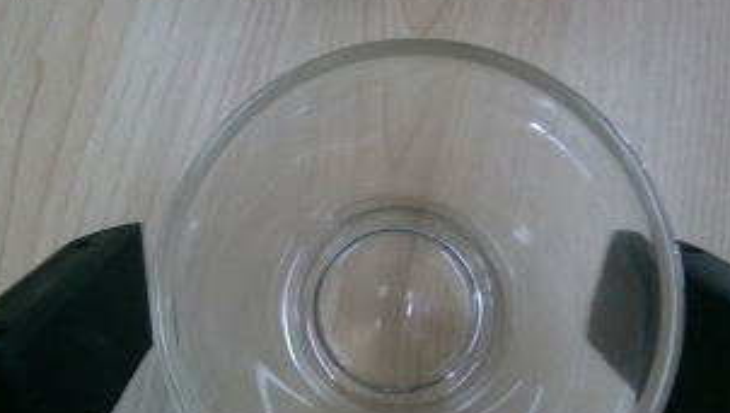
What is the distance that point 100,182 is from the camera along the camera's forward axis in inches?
6.63

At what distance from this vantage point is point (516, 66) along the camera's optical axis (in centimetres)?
16.8

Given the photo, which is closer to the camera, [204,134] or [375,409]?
[375,409]

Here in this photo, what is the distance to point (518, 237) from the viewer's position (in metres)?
0.148

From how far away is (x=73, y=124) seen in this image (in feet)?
0.570

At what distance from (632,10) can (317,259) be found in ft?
0.414

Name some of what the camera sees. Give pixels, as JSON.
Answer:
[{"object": "clear glass", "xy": [416, 276]}]

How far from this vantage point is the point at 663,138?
0.540ft

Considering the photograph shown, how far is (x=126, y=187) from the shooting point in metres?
0.168

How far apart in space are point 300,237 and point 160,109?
0.224 ft

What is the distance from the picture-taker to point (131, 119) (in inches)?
6.82

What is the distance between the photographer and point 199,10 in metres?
0.182

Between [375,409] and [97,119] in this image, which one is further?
[97,119]

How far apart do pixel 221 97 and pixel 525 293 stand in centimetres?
11.3

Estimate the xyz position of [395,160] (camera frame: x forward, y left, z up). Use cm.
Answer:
(15.6, -0.8, 1.3)

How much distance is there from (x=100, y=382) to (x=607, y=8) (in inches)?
6.98

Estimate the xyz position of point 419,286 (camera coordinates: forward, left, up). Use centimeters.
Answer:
(15.4, -1.6, -2.3)

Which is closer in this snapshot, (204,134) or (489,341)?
(489,341)
